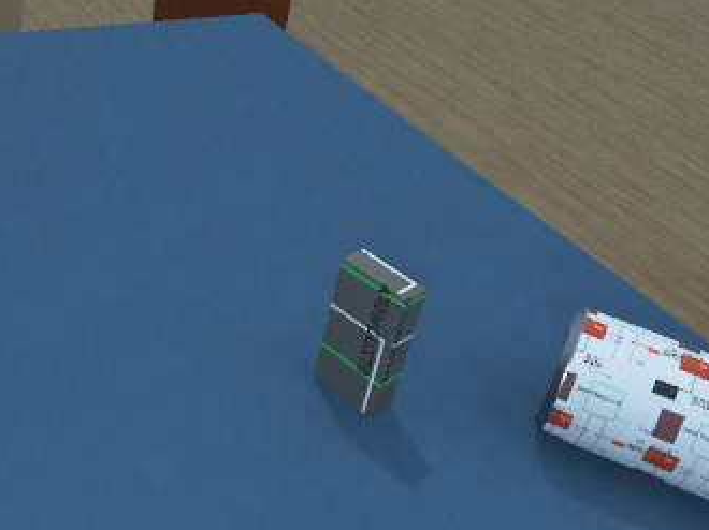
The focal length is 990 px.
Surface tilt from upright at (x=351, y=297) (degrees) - 0 degrees
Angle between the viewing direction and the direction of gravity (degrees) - 56 degrees
